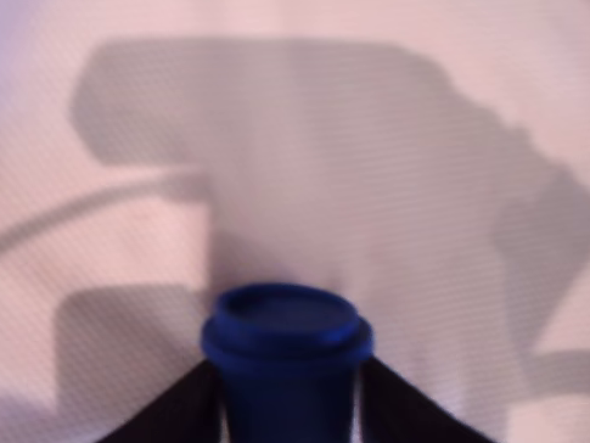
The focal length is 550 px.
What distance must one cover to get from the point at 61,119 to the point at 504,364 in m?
0.121

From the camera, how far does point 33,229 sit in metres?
0.114

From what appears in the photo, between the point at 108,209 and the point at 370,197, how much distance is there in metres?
0.062

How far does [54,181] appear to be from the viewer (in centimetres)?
11.6

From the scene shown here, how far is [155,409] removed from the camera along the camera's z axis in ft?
0.324

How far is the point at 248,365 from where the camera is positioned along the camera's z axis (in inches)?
4.08

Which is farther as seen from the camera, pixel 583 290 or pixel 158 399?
pixel 583 290

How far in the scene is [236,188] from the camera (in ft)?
0.417

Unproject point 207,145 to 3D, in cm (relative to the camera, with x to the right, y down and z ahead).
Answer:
(-2.0, -1.7, 12.6)

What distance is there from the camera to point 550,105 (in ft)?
0.495

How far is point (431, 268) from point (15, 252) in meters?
0.096

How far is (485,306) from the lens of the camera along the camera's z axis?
143 millimetres

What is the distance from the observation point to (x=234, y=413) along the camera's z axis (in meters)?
0.111

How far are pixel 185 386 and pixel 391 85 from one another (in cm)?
8.6

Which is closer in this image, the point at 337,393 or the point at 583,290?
the point at 337,393

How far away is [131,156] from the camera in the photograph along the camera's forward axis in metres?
0.121

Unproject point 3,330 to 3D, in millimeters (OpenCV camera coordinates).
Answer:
(-61, 23, 112)

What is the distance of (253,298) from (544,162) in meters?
0.086

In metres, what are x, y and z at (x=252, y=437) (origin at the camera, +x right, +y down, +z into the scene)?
(-0.009, 0.044, 0.110)
